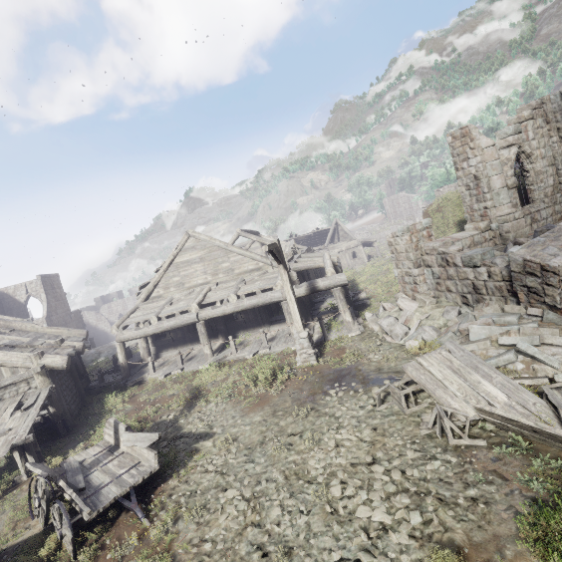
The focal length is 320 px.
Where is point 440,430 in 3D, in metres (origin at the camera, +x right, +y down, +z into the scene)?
(3.20, 2.99, 6.58)

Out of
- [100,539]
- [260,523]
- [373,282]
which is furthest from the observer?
[373,282]

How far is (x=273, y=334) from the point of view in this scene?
1610cm

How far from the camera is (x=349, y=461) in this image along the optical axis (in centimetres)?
674

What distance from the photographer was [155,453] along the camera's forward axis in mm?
7495

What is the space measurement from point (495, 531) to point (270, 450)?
453cm

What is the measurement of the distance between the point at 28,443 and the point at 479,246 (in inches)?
714

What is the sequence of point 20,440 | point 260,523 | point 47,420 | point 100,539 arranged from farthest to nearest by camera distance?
point 47,420
point 20,440
point 100,539
point 260,523

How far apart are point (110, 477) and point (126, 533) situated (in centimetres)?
151

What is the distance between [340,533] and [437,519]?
4.95ft

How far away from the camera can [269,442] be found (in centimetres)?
812

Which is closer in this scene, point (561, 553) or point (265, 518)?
point (561, 553)

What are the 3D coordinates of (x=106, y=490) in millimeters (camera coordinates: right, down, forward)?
(-3786, 4526, 7076)

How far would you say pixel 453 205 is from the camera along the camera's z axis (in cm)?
2168

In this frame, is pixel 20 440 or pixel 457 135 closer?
pixel 20 440

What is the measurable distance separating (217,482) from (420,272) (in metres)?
9.91

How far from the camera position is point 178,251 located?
1723 cm

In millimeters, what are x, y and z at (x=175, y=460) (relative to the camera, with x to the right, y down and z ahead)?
(-2659, 4529, 8248)

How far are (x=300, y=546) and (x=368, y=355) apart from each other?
6.94 meters

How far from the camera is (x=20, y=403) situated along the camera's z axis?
11644 millimetres

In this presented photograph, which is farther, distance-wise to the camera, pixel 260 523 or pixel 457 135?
pixel 457 135

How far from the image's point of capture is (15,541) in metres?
7.27

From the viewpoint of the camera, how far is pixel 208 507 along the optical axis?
6.62m
